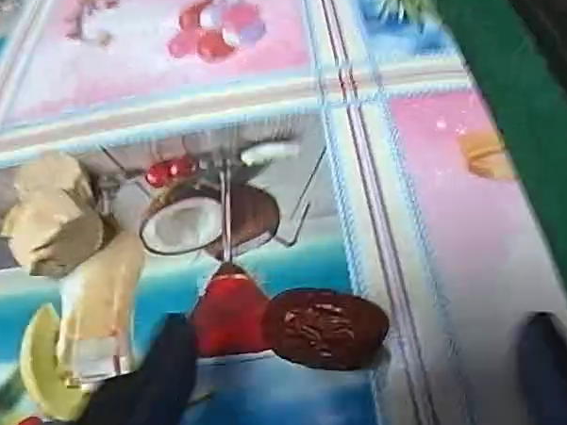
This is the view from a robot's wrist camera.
1. is the wrinkled date thinner than 0.7 cm across
Return JSON.
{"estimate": false}
2. The wrinkled date — real length, in cm? Return JSON.
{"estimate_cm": 2.7}
3. From the camera, how far is the wrinkled date, in cm? Return JSON.
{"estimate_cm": 12.1}
